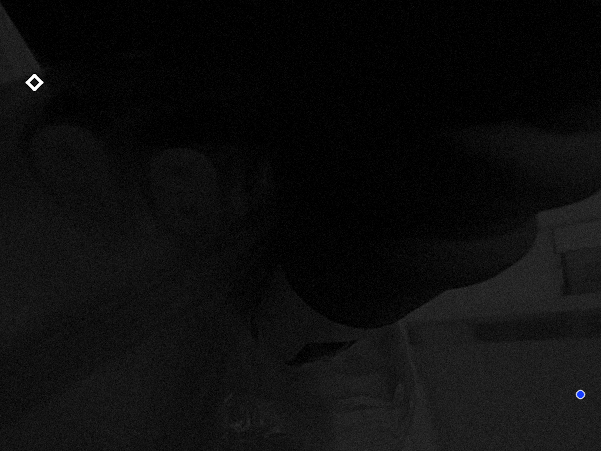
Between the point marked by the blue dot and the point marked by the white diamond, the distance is 79.4 cm.
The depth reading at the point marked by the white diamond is 12.9 cm.
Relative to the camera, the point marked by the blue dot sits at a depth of 67.2 cm.
